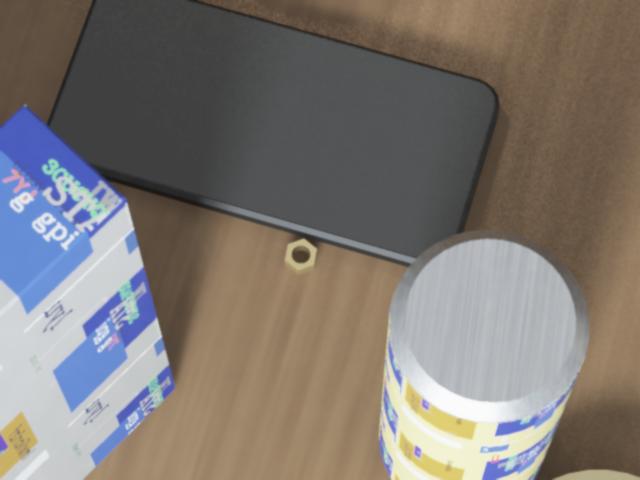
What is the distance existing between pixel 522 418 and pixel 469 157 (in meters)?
0.17

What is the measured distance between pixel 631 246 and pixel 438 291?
0.16 metres

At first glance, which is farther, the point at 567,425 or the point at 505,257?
the point at 567,425

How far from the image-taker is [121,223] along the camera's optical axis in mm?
549

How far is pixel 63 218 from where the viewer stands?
21.08 inches

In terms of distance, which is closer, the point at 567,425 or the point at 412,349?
the point at 412,349

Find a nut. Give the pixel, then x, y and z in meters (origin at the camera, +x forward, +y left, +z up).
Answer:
(296, 248), at (0.723, 0.008, -0.003)

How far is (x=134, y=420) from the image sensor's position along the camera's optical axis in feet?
2.29

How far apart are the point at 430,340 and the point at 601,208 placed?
6.72 inches

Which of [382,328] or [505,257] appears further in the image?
[382,328]

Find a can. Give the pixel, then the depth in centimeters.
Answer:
[479,359], 57.5 centimeters

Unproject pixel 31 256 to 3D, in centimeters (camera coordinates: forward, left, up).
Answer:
(53.2, 7.0, -0.4)

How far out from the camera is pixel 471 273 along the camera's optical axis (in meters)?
0.58

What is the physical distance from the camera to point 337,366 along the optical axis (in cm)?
71.3

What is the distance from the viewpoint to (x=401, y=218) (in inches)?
28.37

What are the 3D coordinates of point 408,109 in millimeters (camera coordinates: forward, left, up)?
(733, -29, 43)

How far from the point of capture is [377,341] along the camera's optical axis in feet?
2.35

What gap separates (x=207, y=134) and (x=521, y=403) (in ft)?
0.65

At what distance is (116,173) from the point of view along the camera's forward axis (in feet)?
2.38
